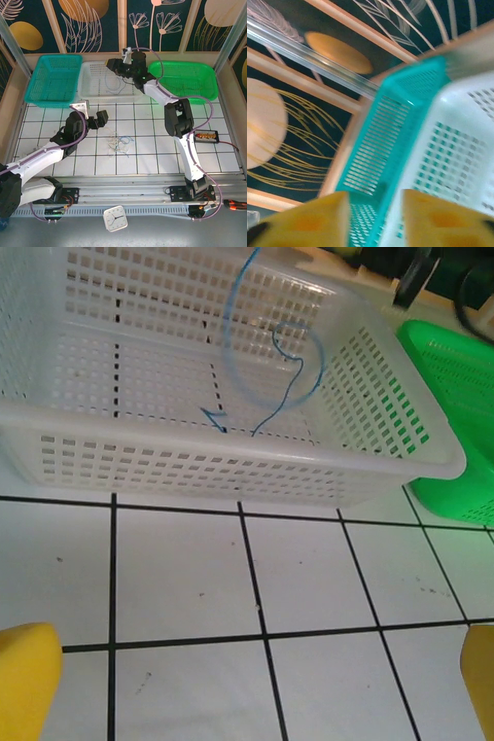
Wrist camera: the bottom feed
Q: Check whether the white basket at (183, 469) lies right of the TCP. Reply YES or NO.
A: NO.
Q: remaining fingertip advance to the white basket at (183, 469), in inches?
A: About 6.7 in along the axis.
